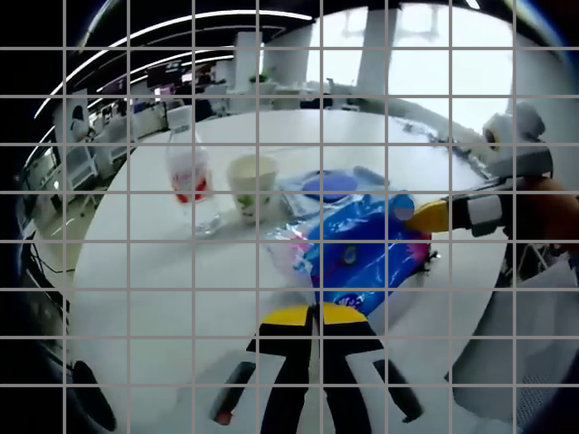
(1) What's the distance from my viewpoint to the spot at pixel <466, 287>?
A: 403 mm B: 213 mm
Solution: B
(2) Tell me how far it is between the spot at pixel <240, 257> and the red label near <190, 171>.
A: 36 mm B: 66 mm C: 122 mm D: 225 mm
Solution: C
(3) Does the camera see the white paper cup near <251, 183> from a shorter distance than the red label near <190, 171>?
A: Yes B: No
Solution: B
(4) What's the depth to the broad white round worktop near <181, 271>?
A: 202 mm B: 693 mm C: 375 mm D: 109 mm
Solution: A
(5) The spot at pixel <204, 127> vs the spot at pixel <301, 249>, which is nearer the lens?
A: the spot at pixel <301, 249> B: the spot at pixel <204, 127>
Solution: A
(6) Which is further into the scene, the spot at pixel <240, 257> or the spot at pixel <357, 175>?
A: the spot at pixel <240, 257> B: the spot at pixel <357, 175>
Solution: B
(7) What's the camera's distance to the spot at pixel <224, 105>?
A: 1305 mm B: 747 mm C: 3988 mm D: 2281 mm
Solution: D
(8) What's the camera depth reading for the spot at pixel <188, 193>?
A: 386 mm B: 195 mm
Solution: B
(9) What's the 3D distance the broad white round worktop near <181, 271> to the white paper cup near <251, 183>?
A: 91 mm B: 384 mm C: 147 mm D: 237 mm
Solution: C
